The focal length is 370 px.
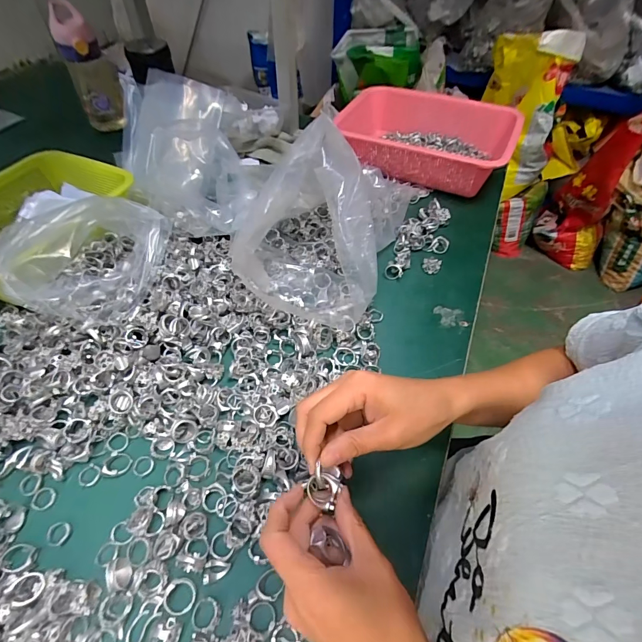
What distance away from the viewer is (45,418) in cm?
38.2

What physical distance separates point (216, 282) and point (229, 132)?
0.359m

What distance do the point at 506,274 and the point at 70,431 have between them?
1.650 m

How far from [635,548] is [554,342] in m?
1.464

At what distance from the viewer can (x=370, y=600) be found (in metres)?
0.199

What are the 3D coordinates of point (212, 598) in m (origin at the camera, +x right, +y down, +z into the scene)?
(-0.088, 0.227, 0.299)

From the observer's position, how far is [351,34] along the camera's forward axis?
5.124 ft

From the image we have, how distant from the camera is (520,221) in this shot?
1615mm

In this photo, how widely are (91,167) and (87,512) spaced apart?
47.9 centimetres

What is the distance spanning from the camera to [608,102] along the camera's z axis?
4.783 feet

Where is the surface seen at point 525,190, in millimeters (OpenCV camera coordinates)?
(847, -540, 1553)

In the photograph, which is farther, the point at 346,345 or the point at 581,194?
the point at 581,194

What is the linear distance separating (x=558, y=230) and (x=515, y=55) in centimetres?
68.3

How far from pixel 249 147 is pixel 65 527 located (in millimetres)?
643

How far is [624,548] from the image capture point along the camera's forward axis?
0.154 meters

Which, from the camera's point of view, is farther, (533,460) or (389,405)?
(389,405)

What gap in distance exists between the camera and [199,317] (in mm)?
434

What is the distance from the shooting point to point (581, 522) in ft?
0.553

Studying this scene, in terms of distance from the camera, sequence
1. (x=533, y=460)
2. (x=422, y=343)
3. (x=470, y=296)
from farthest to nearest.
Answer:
1. (x=470, y=296)
2. (x=422, y=343)
3. (x=533, y=460)

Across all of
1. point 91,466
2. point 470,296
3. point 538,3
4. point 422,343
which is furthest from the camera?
point 538,3

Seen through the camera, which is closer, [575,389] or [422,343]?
[575,389]

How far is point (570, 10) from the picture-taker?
133.7cm

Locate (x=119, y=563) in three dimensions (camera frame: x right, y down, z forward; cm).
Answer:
(-17.0, 20.5, 31.0)
